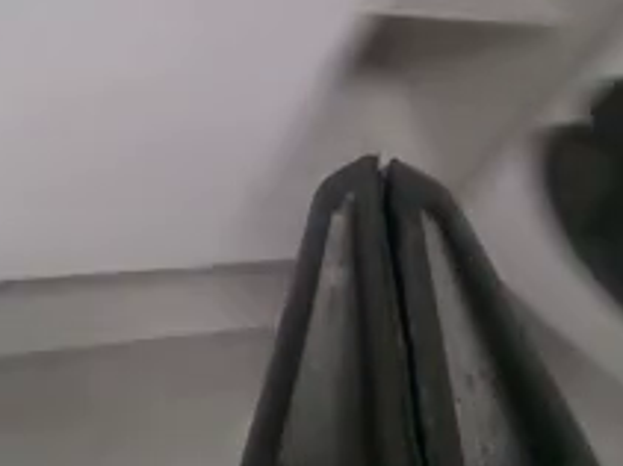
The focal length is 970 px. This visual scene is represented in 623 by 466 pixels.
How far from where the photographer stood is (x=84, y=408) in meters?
0.820

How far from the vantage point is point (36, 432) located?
0.797 metres

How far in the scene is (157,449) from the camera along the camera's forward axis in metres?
0.825

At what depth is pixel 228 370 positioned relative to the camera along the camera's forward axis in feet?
2.892

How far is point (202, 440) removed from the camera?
842mm

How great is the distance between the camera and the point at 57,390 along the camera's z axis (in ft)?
2.696
